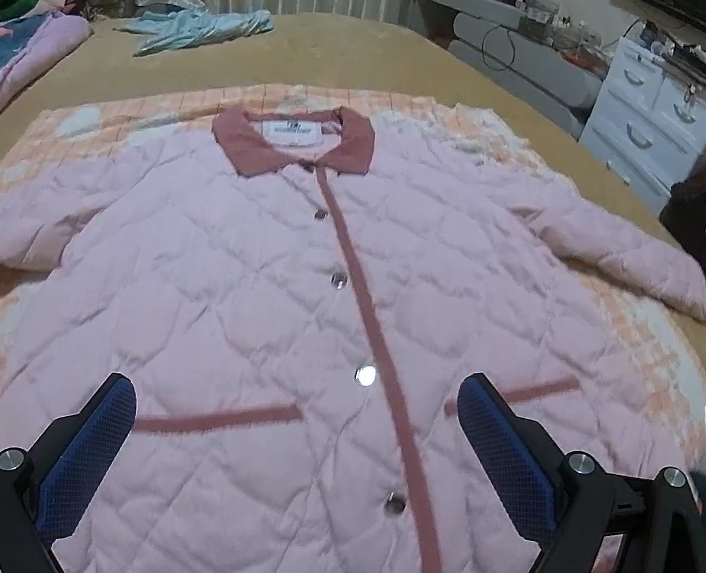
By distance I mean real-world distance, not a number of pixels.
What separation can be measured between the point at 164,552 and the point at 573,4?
8.452ft

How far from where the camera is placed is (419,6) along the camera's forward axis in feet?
7.870

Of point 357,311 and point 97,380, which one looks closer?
point 97,380

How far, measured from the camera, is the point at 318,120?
57.6 cm

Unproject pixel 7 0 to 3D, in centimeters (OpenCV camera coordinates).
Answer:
(-154.3, -135.2, 89.3)

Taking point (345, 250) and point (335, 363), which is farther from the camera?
point (345, 250)

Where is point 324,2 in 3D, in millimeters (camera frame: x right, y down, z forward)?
(-126, -1987, 2236)

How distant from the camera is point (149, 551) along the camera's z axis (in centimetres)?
16.8

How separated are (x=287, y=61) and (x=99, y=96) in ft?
1.523

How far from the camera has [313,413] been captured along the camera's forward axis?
25.1 cm

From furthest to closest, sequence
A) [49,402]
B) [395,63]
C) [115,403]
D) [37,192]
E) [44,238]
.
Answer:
[395,63] > [37,192] > [44,238] > [49,402] > [115,403]

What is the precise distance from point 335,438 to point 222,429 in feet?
0.236

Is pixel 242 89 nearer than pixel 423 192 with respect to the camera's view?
No

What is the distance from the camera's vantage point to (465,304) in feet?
1.161

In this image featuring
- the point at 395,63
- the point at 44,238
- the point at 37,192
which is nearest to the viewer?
the point at 44,238

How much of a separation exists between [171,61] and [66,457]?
1029 mm

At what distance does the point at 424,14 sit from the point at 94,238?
3.055 meters

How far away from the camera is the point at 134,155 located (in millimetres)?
436

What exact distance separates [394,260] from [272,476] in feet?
0.773

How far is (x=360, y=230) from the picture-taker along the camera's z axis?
16.11 inches

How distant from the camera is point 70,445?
65 mm

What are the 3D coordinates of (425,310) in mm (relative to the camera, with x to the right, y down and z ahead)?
(64, 21, 340)

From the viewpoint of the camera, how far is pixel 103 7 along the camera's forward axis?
1440 mm
